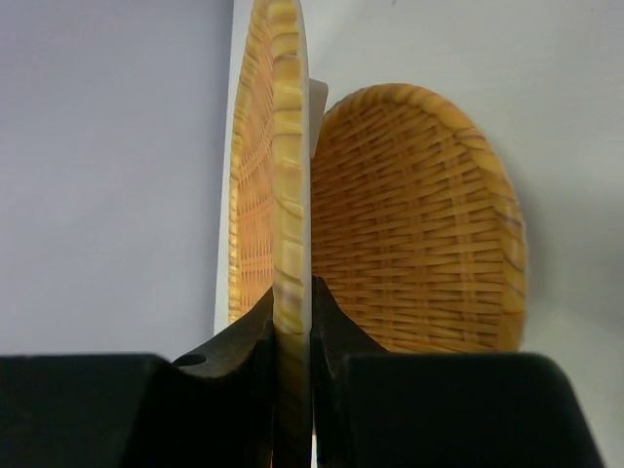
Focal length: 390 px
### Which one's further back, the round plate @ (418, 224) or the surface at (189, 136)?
It's the surface at (189, 136).

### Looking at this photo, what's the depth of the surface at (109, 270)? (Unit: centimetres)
It's about 44.0 centimeters away.

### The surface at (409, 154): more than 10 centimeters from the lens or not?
yes

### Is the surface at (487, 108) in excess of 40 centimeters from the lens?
no

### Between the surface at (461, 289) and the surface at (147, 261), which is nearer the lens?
Pretty sure it's the surface at (461, 289).

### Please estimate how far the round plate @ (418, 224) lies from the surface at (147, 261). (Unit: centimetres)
approx 36.9 centimeters

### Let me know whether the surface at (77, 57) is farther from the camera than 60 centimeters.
no

